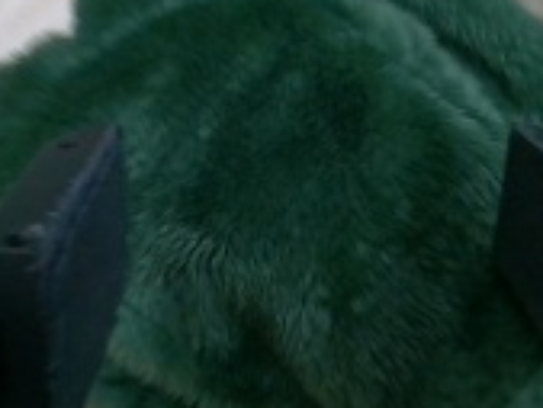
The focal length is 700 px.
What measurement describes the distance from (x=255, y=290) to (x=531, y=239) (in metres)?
0.049

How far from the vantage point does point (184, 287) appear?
0.123 m

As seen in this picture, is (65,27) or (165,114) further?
(65,27)

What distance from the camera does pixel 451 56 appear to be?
4.94 inches

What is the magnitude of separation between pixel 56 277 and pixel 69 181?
1.4 cm

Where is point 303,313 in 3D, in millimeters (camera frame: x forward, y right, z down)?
(121, 5, 18)

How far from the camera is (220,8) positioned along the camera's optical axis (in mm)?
135

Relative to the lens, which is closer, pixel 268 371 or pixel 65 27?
pixel 268 371

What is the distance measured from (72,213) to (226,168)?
0.054 m

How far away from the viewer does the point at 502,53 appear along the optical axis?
4.75 inches

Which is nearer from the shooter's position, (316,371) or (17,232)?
(17,232)

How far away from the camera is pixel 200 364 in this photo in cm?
12.8

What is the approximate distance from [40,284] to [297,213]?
63mm

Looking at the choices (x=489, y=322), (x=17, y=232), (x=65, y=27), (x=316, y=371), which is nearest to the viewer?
(x=17, y=232)

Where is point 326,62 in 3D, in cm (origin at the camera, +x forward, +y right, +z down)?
(12.9, 1.0, -2.7)

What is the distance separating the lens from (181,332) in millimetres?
127

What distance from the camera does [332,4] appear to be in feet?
0.438

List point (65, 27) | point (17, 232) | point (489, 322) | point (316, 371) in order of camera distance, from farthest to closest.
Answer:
point (65, 27) > point (316, 371) > point (489, 322) > point (17, 232)

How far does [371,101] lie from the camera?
0.126m

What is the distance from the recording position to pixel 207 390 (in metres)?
0.129

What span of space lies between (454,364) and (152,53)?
76 mm

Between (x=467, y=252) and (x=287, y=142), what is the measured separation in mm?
40

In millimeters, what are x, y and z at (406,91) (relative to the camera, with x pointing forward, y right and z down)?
(115, 22, -19)
